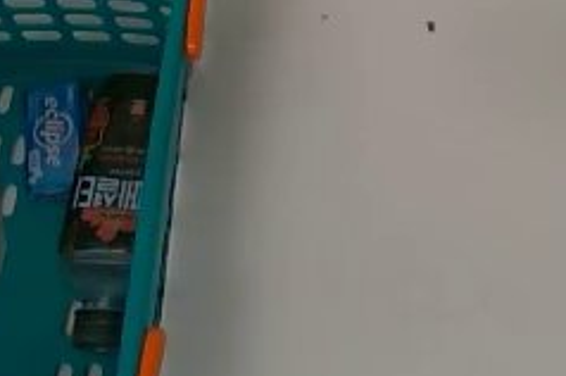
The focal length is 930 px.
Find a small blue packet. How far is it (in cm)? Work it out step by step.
Pixel: (53, 139)
Opposite edges: (52, 89), (52, 196)
Span in the image = 196 - 89 = 107 px
Physical span ≈ 7.0 cm
Depth = focal length · physical span / span in the image = 930 · 7.0 / 107 = 60.8 cm
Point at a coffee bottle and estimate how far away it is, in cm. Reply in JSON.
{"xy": [105, 189], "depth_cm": 53.3}
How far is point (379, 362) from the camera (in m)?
0.424
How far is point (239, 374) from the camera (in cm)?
42.1
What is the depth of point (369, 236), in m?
0.451
